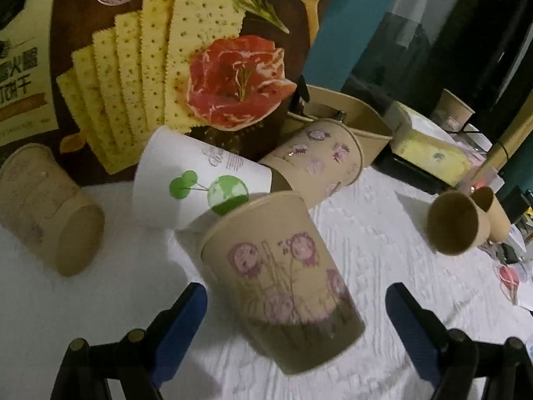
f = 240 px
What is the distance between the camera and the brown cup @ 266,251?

4 inches

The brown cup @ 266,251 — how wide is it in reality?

2 inches

